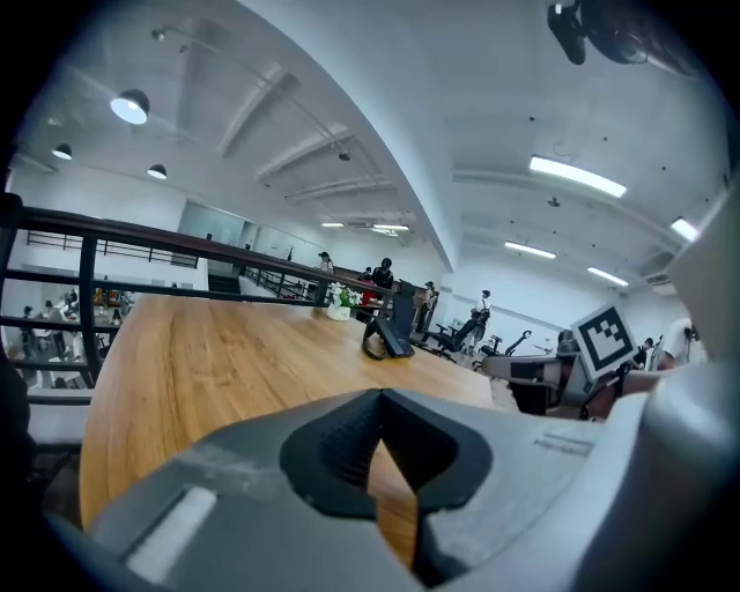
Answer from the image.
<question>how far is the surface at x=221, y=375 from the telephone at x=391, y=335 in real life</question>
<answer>53.5 centimeters</answer>
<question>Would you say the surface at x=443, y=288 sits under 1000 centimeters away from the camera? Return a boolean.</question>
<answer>true</answer>
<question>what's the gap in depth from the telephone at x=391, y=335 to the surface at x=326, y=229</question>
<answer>530.9 centimeters</answer>
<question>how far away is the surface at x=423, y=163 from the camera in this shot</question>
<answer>165.2 centimeters</answer>
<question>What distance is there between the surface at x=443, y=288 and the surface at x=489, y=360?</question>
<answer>512.3 centimeters</answer>
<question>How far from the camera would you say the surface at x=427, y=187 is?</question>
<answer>187.4 centimeters</answer>
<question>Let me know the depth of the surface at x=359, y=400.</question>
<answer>8.8 centimeters</answer>
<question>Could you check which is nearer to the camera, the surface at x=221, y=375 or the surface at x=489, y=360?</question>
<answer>the surface at x=489, y=360</answer>
